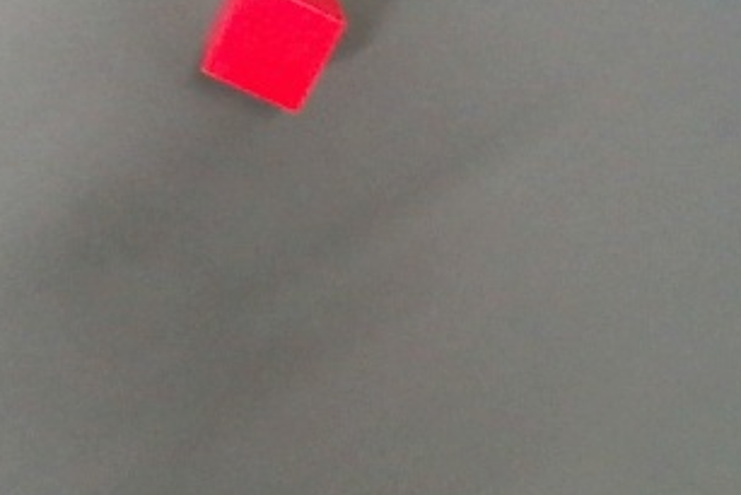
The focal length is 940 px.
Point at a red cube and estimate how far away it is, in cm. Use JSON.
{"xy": [278, 32], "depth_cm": 29.8}
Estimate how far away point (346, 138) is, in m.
0.35
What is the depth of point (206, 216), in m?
0.37
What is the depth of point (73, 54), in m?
0.34
